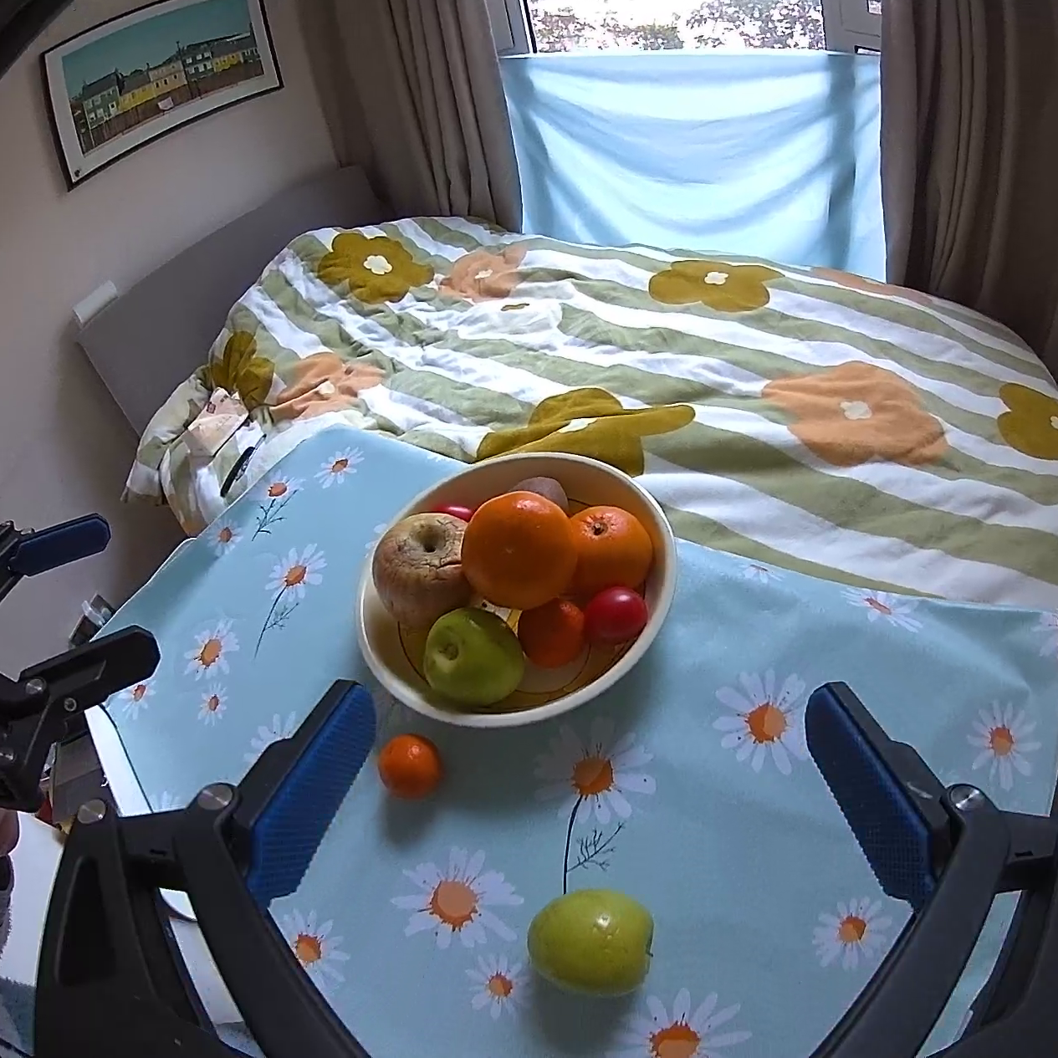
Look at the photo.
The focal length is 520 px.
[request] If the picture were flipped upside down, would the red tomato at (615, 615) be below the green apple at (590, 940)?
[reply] Yes.
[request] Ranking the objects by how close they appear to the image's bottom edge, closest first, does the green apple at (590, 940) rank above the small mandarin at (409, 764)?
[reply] Yes.
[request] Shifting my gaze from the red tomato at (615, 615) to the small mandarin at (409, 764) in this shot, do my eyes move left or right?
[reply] Left.
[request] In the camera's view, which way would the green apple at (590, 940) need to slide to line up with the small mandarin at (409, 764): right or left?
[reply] Left.
